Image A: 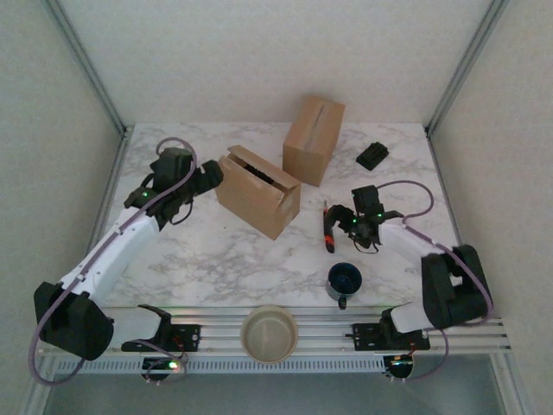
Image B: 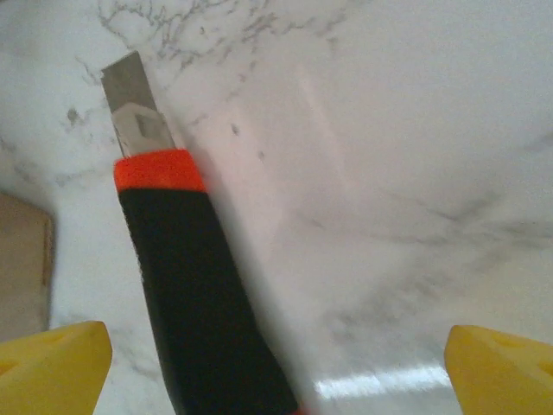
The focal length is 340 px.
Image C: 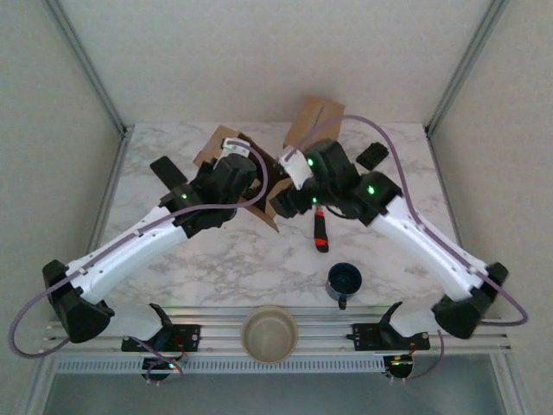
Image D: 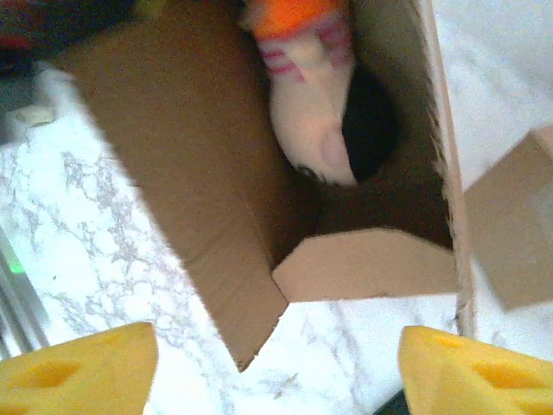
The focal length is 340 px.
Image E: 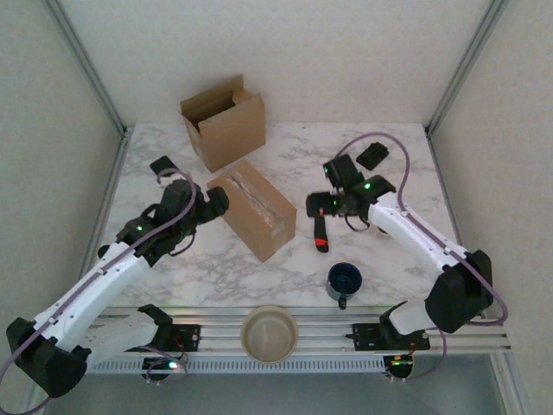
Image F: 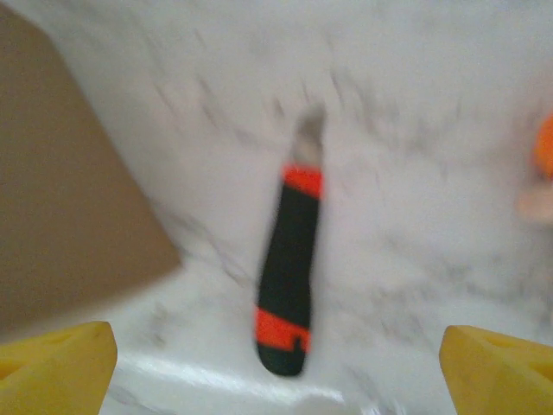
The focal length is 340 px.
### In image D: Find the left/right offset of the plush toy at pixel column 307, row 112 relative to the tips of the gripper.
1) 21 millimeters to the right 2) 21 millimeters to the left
1)

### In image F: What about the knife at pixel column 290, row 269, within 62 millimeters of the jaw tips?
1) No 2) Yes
1)

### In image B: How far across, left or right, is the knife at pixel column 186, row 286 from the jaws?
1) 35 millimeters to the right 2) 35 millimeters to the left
2)

